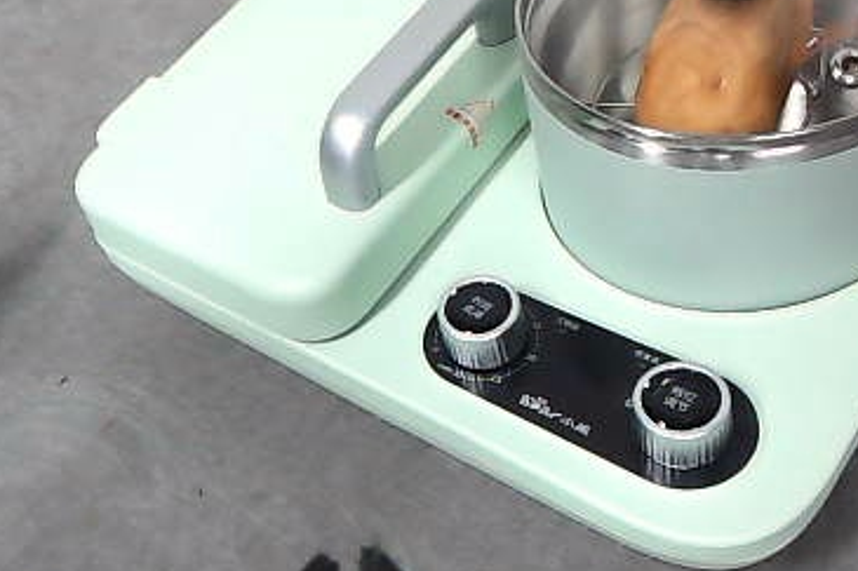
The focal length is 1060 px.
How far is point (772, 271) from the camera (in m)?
0.382
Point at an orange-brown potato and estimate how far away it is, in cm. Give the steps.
Position in the image: (725, 57)
Edge pixels: (647, 54), (805, 54)
Apparent span = 805 - 647 = 158 px
Real span ~ 5.7 cm
Depth = focal length * real span / apparent span = 1060 * 5.7 / 158 = 38.2 cm
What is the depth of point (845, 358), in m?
0.383
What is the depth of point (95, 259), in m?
0.590
